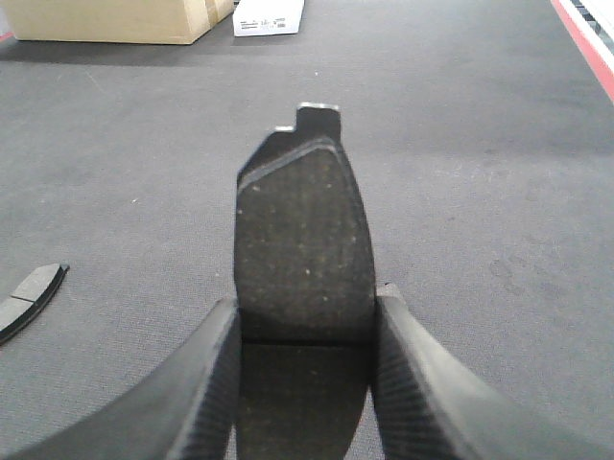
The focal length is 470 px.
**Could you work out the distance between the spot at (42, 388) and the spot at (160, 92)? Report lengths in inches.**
22.7 in

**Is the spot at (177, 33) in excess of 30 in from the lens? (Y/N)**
Y

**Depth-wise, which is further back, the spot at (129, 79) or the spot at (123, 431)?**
The spot at (129, 79)

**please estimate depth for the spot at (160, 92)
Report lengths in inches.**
33.1 in

